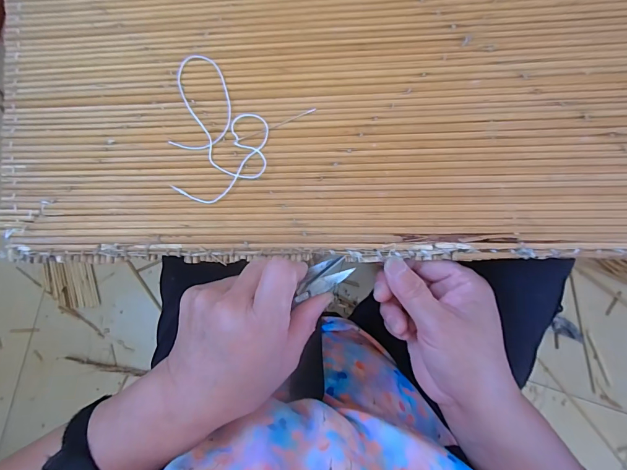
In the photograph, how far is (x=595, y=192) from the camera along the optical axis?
267mm

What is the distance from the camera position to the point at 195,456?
244 mm

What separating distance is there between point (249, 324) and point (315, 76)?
18.4 centimetres

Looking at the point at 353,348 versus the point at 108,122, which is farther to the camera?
the point at 353,348

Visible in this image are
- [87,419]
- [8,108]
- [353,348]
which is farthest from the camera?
[353,348]

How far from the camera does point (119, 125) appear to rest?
269 mm

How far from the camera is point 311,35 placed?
0.28 m

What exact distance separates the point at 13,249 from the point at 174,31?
8.39 inches

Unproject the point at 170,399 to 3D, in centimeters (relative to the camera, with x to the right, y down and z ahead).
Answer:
(-9.3, 10.6, 22.9)

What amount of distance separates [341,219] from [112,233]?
172 mm

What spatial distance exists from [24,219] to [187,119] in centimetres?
15.0

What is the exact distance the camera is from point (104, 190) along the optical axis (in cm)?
26.7

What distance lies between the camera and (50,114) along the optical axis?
0.27 metres

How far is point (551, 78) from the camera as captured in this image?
10.73 inches

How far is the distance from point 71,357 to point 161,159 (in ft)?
2.13

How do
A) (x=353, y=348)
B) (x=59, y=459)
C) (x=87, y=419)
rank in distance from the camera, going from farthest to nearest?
(x=353, y=348), (x=87, y=419), (x=59, y=459)

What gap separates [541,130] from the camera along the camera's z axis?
270 mm

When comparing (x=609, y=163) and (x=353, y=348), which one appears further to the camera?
(x=353, y=348)

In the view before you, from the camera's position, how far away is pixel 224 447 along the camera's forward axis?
0.26m

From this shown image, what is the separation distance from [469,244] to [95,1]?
13.36 inches

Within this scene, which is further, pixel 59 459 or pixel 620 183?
pixel 620 183

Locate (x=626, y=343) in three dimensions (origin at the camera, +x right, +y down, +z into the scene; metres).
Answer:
(0.545, 0.192, 0.740)

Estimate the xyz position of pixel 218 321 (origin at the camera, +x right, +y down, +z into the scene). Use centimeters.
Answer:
(-5.8, 5.1, 21.5)
